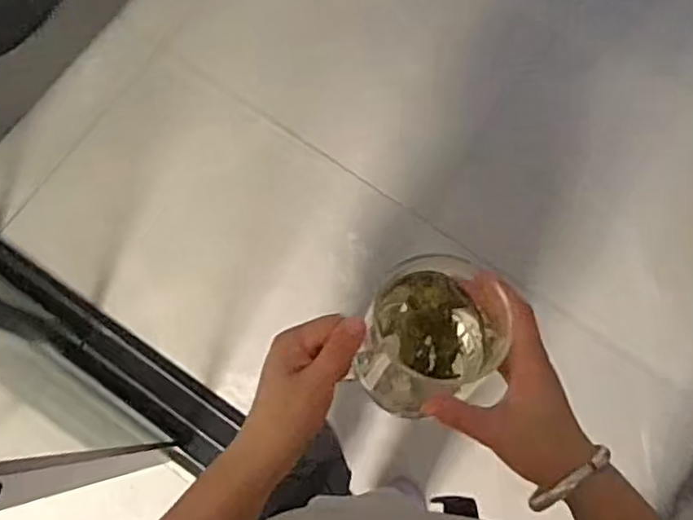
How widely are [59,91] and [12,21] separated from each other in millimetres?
286

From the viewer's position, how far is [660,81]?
5.995 ft

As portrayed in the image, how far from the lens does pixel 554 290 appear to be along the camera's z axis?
176.1 cm

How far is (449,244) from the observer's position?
164.8 centimetres

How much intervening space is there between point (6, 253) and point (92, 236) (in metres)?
0.21

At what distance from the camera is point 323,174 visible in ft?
5.39

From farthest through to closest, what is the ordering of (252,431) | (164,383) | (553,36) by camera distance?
1. (553,36)
2. (164,383)
3. (252,431)

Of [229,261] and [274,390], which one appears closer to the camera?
[274,390]

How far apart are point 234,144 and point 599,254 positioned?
97.5 centimetres

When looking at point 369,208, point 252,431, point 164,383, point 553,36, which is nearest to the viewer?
point 252,431

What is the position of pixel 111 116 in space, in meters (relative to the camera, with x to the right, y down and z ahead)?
(-0.632, -0.385, 1.716)

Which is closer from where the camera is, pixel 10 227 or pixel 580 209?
pixel 10 227

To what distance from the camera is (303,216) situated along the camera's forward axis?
1.64 meters

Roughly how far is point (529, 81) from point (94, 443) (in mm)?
1458

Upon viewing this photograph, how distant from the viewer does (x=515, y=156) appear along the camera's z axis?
1.82m

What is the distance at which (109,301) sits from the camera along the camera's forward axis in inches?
63.83

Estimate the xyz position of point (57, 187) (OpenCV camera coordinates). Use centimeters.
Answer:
(-75.7, -19.1, 165.9)

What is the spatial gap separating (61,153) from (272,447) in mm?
1504

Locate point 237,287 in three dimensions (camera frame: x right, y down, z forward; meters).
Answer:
(-0.275, 0.069, 1.622)

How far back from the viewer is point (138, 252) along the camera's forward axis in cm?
164.2

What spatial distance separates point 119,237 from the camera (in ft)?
5.39

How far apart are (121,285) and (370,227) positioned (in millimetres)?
656
